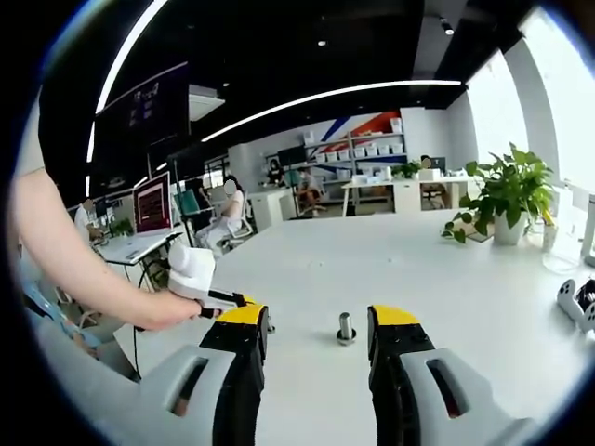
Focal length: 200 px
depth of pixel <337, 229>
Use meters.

around 0.992 metres

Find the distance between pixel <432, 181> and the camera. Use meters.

around 2.522 metres

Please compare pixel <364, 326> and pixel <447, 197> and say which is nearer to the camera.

pixel <364, 326>

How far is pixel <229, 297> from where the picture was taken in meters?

around 0.301 metres

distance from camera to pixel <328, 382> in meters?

around 0.228 metres

